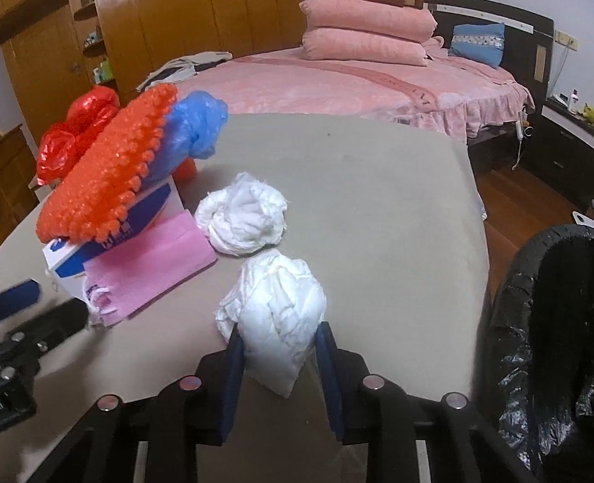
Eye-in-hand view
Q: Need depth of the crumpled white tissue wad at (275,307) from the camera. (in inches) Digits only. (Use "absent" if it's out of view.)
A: 4.4
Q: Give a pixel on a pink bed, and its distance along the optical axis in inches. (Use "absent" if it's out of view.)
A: (349,80), 29.8 in
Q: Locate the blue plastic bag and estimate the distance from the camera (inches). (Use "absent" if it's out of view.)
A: (196,123), 6.2 in
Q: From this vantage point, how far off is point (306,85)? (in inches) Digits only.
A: 28.2
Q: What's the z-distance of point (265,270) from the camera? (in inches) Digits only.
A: 4.7
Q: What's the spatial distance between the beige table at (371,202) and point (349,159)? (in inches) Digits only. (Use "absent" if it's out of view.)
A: 3.0
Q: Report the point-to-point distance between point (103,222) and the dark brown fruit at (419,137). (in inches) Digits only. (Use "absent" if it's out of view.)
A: absent
